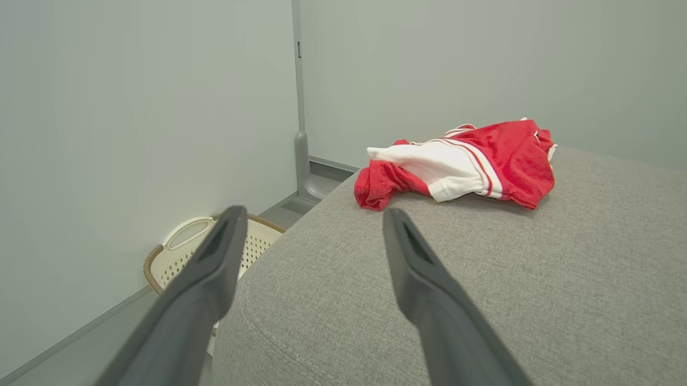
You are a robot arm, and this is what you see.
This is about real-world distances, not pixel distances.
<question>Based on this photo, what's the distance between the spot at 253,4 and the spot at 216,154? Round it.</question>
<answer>Around 30 cm.</answer>
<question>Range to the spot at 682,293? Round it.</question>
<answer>Around 27 cm.</answer>
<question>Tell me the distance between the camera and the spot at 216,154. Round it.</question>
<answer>Around 68 cm.</answer>
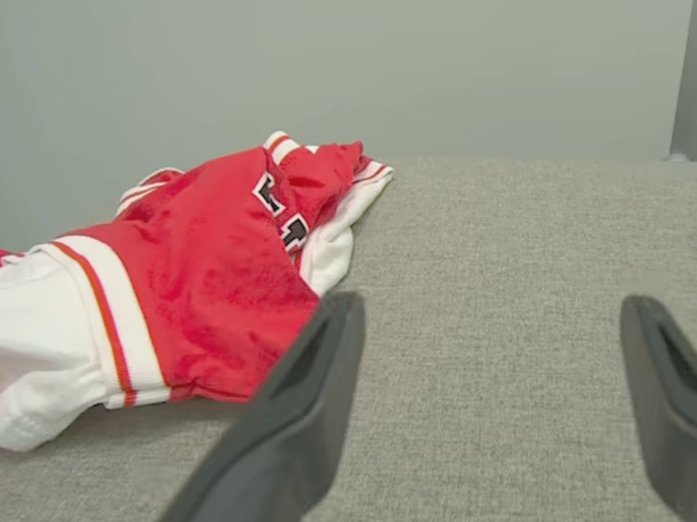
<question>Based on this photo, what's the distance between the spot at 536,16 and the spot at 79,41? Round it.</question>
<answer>Around 50 cm.</answer>
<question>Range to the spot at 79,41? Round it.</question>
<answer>Around 78 cm.</answer>
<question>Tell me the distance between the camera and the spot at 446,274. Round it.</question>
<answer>Around 31 cm.</answer>
